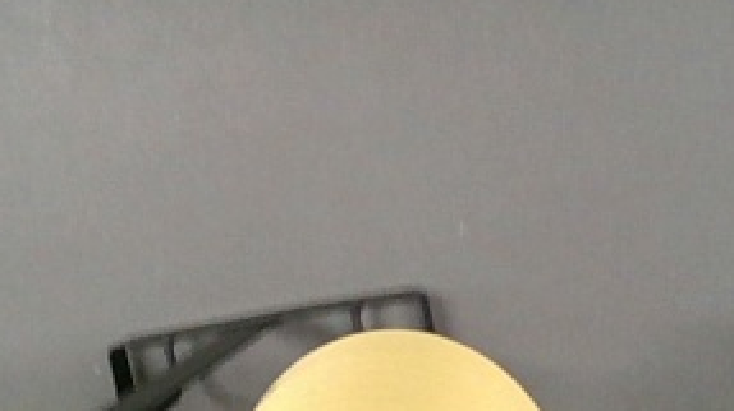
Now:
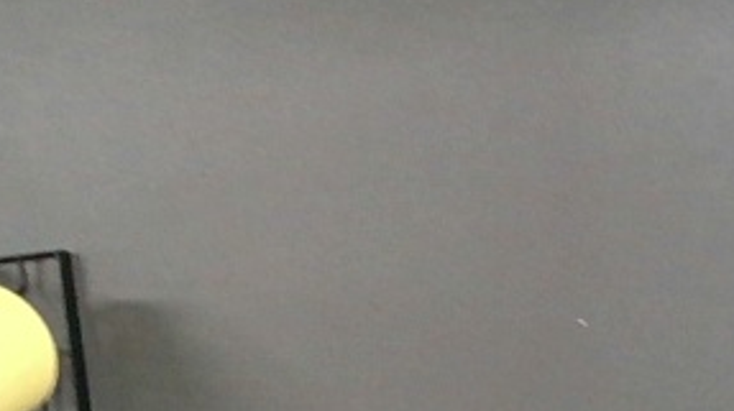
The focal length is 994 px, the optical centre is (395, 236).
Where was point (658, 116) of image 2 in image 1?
out of view
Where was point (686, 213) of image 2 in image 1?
out of view
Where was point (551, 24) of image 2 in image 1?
out of view
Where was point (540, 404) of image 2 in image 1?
out of view
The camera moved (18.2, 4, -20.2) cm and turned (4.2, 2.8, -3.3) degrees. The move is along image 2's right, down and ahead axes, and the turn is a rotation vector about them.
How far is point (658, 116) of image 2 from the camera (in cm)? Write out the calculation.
In image 1: out of view, so can't triangulate
Depth ≈ 51.5 cm
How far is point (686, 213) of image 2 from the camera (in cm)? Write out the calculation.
In image 1: out of view, so can't triangulate
Depth ≈ 51.5 cm
